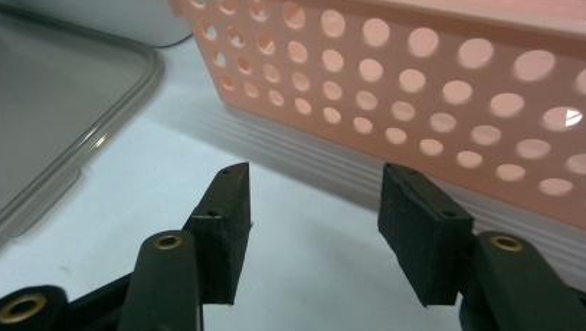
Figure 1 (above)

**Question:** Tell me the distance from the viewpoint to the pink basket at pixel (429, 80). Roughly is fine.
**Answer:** 11 centimetres.

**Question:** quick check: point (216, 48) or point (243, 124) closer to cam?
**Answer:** Point (216, 48).

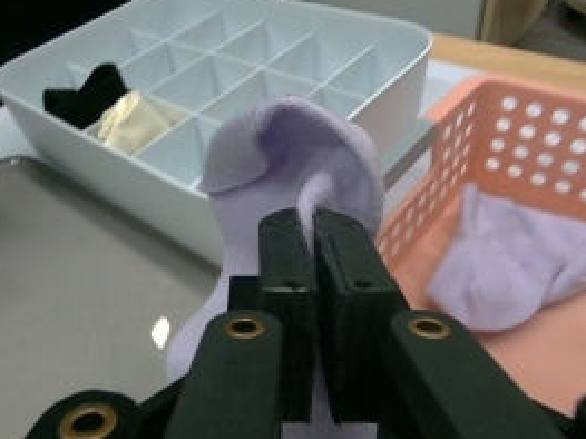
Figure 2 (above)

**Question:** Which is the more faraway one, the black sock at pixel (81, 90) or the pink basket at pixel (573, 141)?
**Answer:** The black sock.

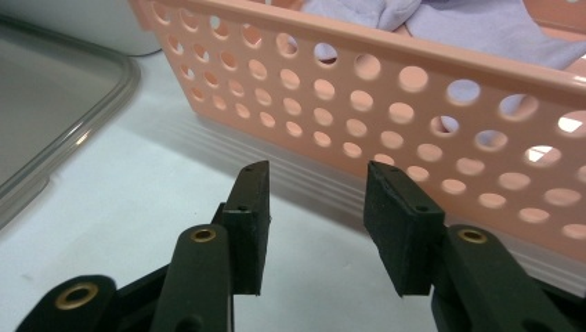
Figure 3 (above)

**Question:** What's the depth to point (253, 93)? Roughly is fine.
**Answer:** 14 centimetres.

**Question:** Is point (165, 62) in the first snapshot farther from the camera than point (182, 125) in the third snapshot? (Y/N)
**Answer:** Y.

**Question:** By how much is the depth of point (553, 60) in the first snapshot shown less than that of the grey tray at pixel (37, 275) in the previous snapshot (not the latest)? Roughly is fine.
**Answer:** 25 centimetres.

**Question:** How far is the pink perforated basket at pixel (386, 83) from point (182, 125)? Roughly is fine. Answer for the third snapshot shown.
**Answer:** 13 centimetres.

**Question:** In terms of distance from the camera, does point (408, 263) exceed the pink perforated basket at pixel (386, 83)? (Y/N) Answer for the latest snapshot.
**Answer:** N.

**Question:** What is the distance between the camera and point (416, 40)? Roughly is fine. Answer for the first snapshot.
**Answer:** 10 centimetres.

